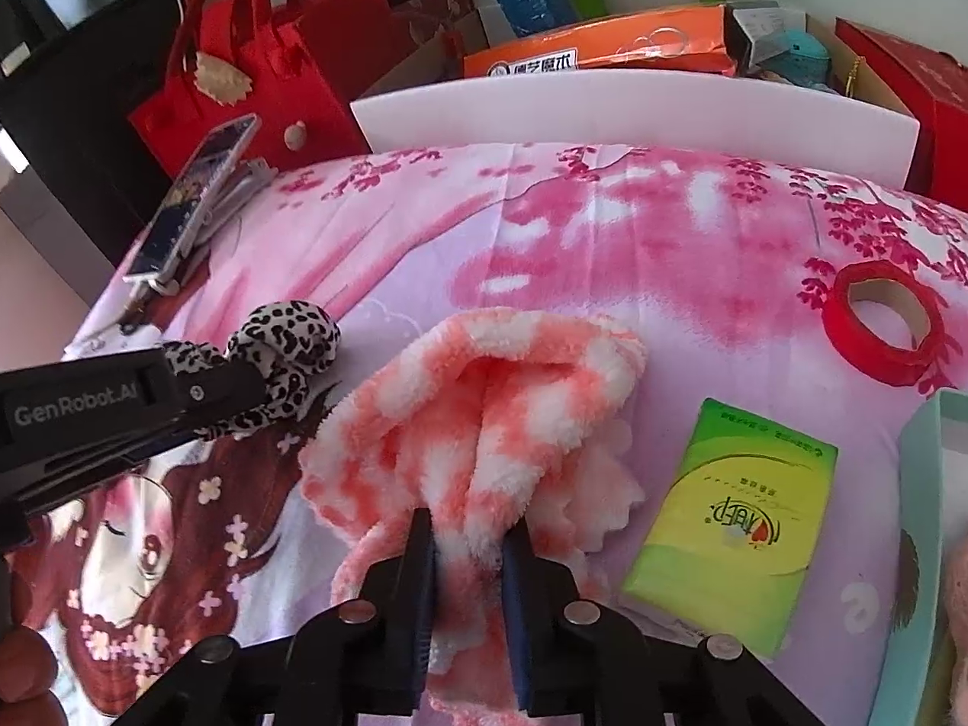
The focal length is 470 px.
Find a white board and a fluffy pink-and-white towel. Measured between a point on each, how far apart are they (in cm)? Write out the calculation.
White board: pixel (607, 114), depth ~ 24.3 cm
Fluffy pink-and-white towel: pixel (493, 396), depth ~ 11.3 cm
Gap across the image ~ 19.6 cm
Depth gap = 24.3 - 11.3 = 13.0 cm
Distance = sqrt(gap across the image**2 + depth gap**2) = sqrt(19.6**2 + 13.0**2) = 23.5 cm
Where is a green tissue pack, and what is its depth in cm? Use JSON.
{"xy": [733, 518], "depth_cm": 10.2}
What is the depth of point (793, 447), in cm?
10.7
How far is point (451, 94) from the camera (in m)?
0.273
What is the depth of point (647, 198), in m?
0.200
